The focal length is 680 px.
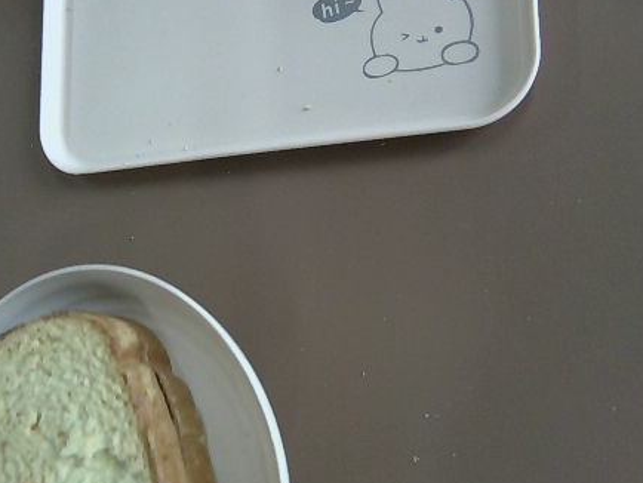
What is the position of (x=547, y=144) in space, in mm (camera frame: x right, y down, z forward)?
(106, -46, 328)

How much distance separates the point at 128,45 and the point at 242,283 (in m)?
0.173

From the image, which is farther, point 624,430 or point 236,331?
point 236,331

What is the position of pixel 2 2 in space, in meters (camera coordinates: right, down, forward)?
(-0.229, -0.172, 0.474)

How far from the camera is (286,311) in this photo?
0.372 meters

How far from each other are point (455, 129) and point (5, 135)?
31.3 cm

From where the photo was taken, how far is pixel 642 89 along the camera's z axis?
31.4 centimetres

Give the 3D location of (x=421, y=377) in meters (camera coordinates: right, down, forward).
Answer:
(0.049, 0.067, 0.343)

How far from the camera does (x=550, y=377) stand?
1.052ft

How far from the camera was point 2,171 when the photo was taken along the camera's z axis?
0.461 meters

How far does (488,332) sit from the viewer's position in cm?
33.2

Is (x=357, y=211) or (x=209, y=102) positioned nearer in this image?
(x=357, y=211)

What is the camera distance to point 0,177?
46.1cm

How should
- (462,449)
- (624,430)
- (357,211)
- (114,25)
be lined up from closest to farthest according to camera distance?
(624,430)
(462,449)
(357,211)
(114,25)

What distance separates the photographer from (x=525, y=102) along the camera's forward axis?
333 millimetres

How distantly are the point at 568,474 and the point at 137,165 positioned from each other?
0.281 meters

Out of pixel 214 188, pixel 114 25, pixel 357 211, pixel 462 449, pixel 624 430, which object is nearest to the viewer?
pixel 624 430

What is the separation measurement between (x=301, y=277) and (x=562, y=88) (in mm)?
160

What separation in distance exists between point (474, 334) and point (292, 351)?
3.79 inches

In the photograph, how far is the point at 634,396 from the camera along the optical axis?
30.8 cm

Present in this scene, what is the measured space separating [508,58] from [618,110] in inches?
2.18

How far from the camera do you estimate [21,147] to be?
1.497 feet

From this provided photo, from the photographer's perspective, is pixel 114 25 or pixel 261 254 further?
pixel 114 25
